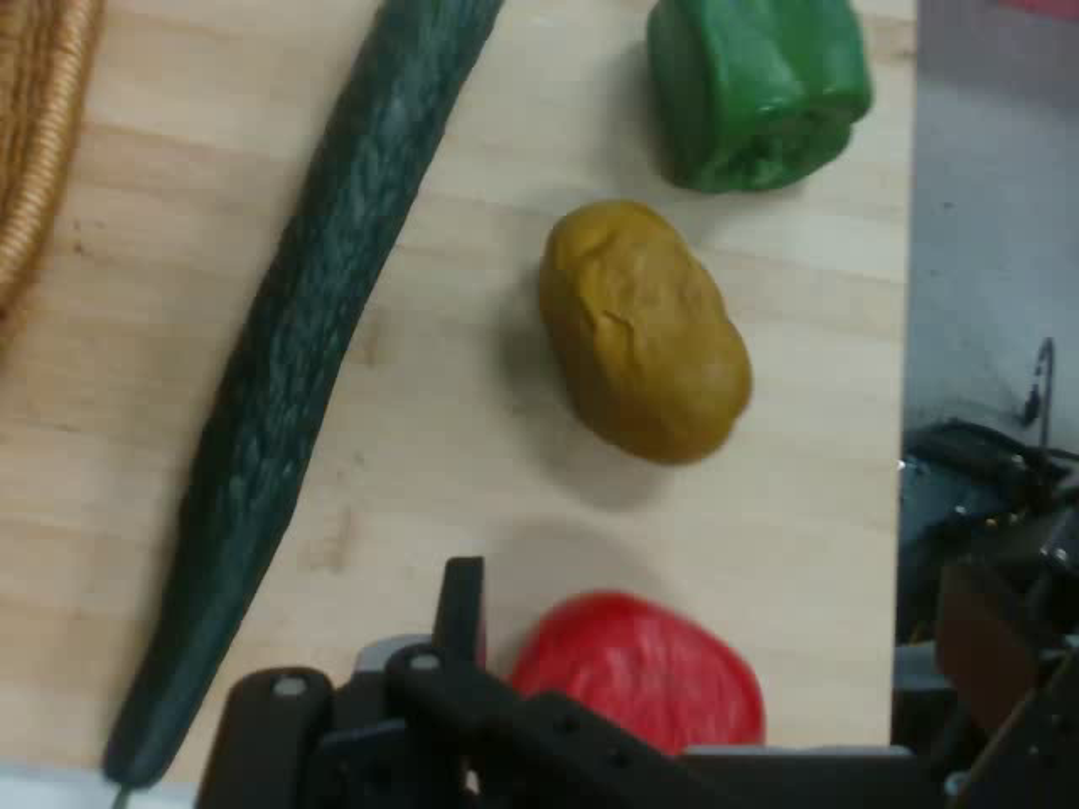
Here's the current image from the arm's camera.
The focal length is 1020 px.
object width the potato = 6 cm
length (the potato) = 9 cm
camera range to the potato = 31 cm
